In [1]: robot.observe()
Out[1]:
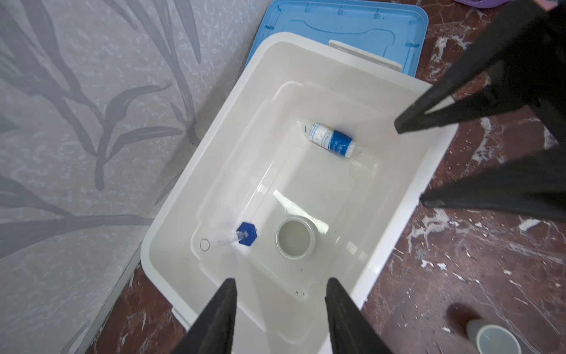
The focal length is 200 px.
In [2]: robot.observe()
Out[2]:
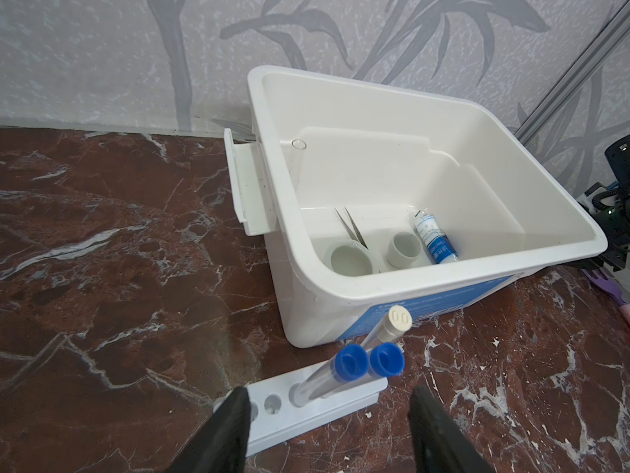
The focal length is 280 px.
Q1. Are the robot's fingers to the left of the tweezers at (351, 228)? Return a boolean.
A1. true

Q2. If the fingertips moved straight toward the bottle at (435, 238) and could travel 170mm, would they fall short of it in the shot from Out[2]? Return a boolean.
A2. true

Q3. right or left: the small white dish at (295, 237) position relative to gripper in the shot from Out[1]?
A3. right

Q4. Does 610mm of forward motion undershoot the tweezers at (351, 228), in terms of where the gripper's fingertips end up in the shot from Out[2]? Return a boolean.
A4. false

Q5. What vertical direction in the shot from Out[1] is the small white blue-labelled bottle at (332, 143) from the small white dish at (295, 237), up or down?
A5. up

